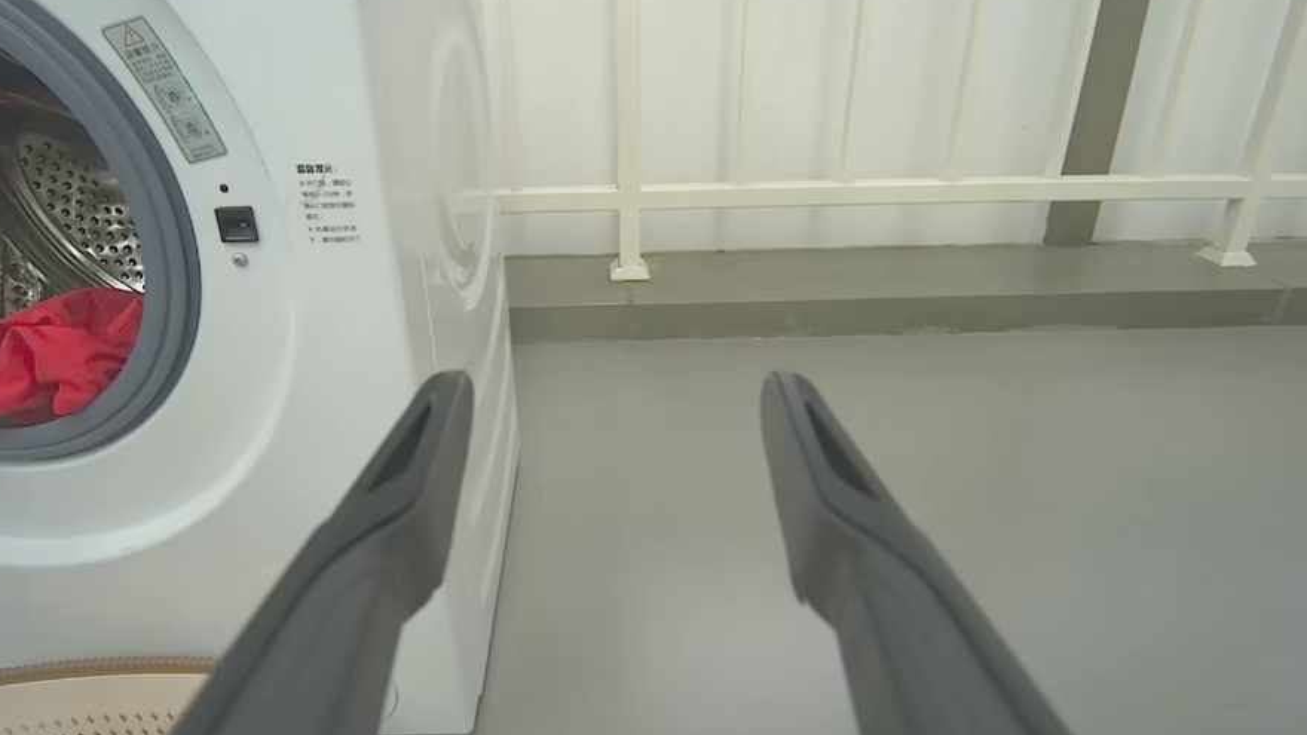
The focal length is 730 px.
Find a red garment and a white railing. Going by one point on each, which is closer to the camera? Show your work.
Red garment: at (36, 367), depth ≈ 48.1 cm
White railing: at (1257, 181), depth ≈ 129.5 cm
Comparison: 48.1 < 129.5
Closer: red garment
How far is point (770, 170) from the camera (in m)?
1.414
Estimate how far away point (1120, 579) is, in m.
0.754
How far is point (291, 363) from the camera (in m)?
0.450
